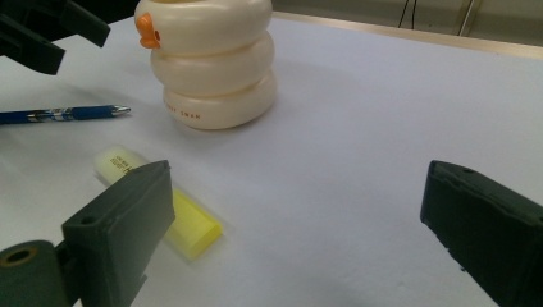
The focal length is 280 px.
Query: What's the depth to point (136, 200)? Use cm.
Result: 7 cm
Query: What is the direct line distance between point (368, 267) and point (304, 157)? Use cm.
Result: 9 cm
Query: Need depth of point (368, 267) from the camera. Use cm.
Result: 14 cm
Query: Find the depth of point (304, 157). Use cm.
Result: 20 cm
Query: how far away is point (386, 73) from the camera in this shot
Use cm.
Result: 29 cm
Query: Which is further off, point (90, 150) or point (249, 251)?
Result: Point (90, 150)
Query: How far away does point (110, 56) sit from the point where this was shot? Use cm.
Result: 39 cm
